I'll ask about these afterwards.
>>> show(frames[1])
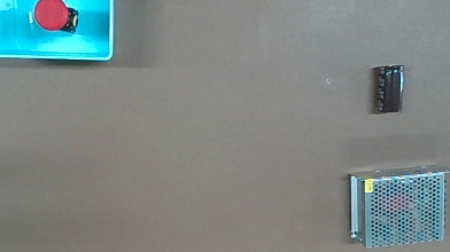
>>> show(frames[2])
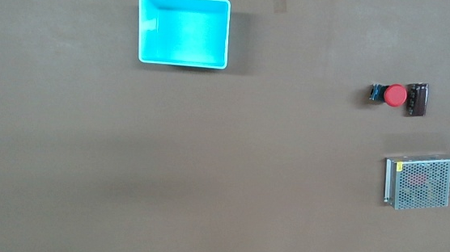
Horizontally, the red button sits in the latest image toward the right.
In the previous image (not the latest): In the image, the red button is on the left.
